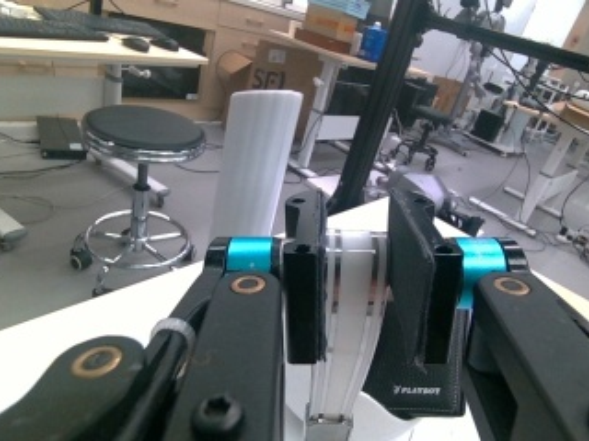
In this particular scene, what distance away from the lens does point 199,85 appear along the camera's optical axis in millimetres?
2711

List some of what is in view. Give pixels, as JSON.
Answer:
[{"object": "upright post", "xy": [254, 166]}]

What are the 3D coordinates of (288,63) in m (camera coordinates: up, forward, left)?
(1.006, 2.559, 0.037)

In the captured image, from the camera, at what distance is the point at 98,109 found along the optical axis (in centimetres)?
112.4

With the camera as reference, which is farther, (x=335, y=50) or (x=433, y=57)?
(x=433, y=57)

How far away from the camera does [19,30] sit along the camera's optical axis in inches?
44.69

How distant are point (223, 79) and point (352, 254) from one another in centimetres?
280.4

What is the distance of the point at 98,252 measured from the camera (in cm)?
135.8

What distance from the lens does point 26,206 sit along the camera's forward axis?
1.522m

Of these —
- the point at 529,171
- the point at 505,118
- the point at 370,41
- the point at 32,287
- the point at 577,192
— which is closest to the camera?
the point at 32,287

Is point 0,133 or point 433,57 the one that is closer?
point 0,133

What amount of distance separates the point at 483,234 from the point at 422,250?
255.0 centimetres

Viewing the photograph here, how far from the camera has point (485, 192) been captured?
3056mm

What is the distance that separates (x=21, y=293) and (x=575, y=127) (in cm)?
261.4

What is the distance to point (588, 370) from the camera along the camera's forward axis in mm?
51

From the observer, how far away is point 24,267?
1274mm

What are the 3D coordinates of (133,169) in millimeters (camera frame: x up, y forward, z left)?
(231, 1870, 730)

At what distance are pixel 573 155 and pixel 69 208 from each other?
309.1 centimetres
